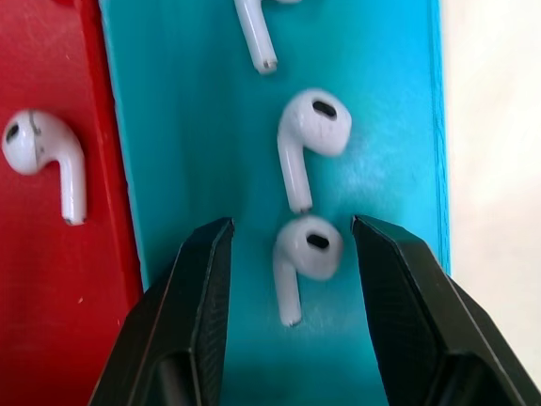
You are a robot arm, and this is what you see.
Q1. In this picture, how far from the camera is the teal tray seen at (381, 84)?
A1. That's 10.0 centimetres.

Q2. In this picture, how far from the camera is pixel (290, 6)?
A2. That's 9.2 centimetres.

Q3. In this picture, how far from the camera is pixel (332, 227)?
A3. That's 9.5 centimetres.

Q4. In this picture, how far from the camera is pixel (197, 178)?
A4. That's 10.0 centimetres.

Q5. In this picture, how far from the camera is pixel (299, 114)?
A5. That's 9.4 centimetres.

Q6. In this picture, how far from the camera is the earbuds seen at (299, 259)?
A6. That's 9.5 centimetres.

